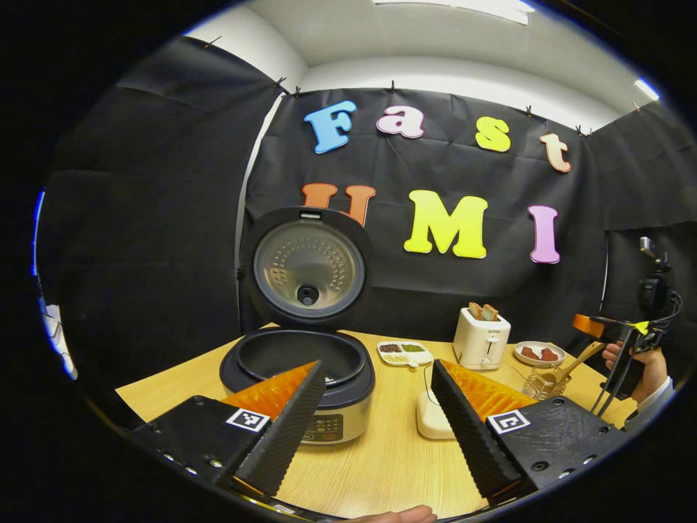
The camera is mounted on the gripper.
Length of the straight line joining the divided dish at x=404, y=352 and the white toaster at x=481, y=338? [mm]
Just about 246 mm.
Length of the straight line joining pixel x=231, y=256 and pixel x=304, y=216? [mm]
Just about 760 mm.
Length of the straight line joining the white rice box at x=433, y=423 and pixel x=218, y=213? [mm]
Just about 1045 mm.
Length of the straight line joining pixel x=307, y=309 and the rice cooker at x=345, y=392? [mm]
Just about 207 mm.
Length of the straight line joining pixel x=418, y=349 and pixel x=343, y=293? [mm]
Just about 413 mm.
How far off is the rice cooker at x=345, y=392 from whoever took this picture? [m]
I'd say 0.245 m.
